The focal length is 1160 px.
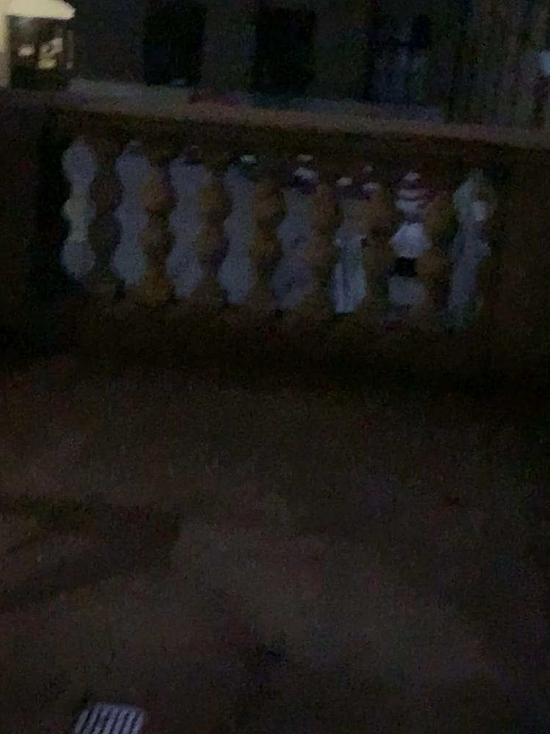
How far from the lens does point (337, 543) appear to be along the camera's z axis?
3.36m

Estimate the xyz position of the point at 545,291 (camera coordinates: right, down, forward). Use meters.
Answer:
(1.02, -0.29, 4.47)

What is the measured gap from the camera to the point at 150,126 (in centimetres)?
446

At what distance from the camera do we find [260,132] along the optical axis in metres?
4.40

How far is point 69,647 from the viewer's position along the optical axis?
109 inches

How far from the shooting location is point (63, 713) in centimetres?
252

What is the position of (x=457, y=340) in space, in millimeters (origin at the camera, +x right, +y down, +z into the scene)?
(712, -105, 4610)

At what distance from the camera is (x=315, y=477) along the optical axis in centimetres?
375

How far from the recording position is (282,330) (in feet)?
15.4

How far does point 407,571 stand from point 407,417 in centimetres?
111

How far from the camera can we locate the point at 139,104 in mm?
4425

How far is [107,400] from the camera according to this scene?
4.19 m

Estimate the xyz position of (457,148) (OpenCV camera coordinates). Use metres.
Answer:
(0.68, -0.81, 4.35)
